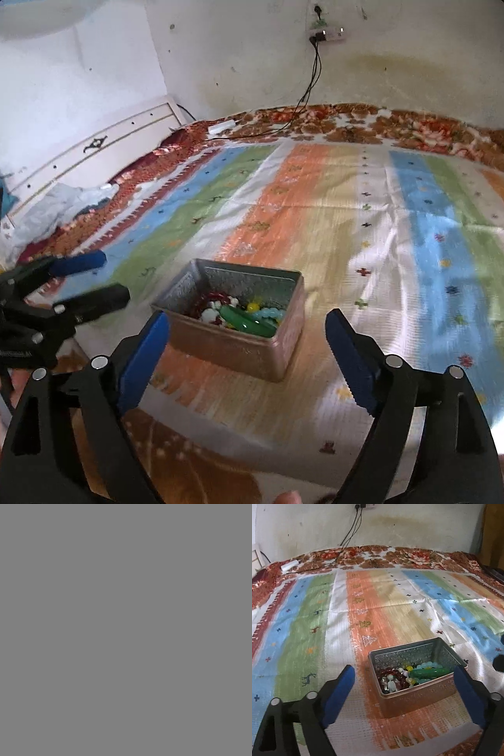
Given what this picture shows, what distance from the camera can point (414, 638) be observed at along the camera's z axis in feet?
1.17

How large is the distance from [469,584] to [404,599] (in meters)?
0.54

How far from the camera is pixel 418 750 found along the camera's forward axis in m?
0.15

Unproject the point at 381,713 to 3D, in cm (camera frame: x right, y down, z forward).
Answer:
(0.0, 13.4, 20.6)

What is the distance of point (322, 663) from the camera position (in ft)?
0.93

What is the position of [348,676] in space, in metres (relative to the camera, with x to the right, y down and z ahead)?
(-0.023, 0.036, 0.106)

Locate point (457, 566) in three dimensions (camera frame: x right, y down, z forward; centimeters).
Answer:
(64.5, -54.7, 99.1)

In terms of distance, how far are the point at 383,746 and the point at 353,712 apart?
7.4 cm

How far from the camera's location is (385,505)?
32.15 inches

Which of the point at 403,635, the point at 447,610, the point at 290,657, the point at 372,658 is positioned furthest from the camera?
the point at 447,610

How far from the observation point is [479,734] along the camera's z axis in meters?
0.14

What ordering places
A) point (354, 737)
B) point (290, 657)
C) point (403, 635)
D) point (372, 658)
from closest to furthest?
point (354, 737) → point (372, 658) → point (290, 657) → point (403, 635)

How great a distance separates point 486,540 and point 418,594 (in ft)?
3.48

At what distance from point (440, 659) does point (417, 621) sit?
0.18m

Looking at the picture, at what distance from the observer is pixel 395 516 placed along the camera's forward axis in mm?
891

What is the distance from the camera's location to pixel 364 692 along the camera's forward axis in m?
0.24

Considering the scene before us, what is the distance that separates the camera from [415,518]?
2.974ft

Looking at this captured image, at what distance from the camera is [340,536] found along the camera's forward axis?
0.94 m

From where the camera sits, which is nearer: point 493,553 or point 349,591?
point 349,591

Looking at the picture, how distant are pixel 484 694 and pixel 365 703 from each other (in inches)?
7.81

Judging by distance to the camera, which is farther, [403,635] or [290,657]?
[403,635]

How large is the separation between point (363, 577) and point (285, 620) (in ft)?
1.40

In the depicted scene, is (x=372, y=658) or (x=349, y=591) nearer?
(x=372, y=658)
